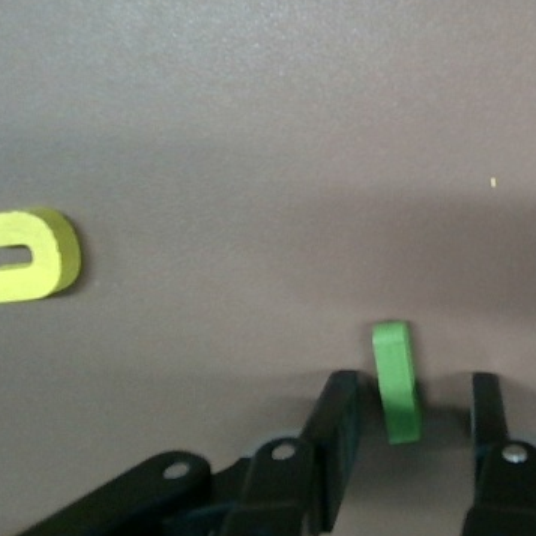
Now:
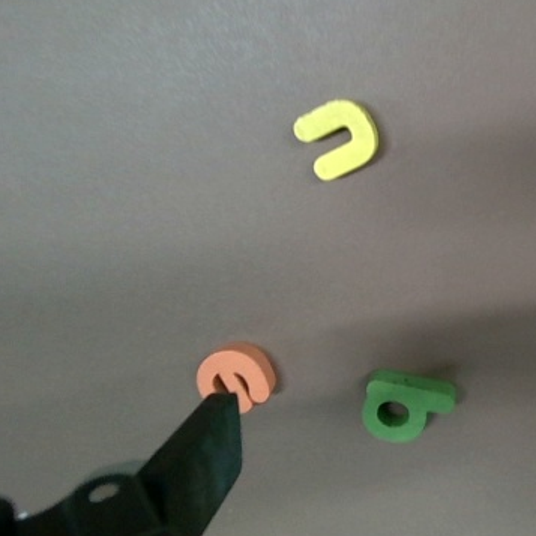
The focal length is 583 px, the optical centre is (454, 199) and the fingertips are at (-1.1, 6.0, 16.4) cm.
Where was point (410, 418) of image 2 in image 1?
out of view
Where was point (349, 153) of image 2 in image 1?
[23, 279]
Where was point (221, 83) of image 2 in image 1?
out of view
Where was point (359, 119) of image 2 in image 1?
[46, 241]
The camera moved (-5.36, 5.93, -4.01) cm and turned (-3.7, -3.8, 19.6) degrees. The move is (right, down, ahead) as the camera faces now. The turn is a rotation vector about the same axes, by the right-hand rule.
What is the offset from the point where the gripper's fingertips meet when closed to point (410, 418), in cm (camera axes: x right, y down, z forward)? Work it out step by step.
Same point in image 1: out of view, so can't triangulate
Depth by eye: about 21.2 cm
Right of the camera = (x - centre x) * depth / focal length = (410 - 454) * 21.2 / 583 = -1.6 cm
Down from the camera = (y - centre y) * depth / focal length = (418 - 199) * 21.2 / 583 = 8.0 cm
Offset = (right, down, depth) - fingertips = (-1.6, 8.0, 21.2) - (-1.1, 6.0, 16.4) = (-0.5, 2.0, 4.8) cm
If I closed now, would that point be between the fingertips? no
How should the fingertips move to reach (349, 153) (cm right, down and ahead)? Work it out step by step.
Same point in image 1: (23, 279)
Lens distortion: small
With the camera's turn undone = (23, 279) rotated by (3.7, 3.8, -19.6) degrees = (127, 364)
Disparity in x = 127 - 349 = -222 px
Pixels from centre = 127 - 454 = -327 px
Depth = (focal length * move right - pixels from centre * move ahead) / disparity = (583 * (-5.36) - (-327) * (-4.01)) / (-222) = (-3124.88 - 1311.27) / (-222) = -4436.15 / (-222) = 20.0 cm
Right of the camera = (x - centre x) * depth / focal length = (349 - 454) * 20.0 / 583 = -3.6 cm
Down from the camera = (y - centre y) * depth / focal length = (153 - 199) * 20.0 / 583 = -1.6 cm
Offset = (right, down, depth) - fingertips = (-3.6, -1.6, 20.0) - (-1.1, 6.0, 16.4) = (-2.5, -7.6, 3.6) cm
If I closed now, would that point be between the fingertips? no
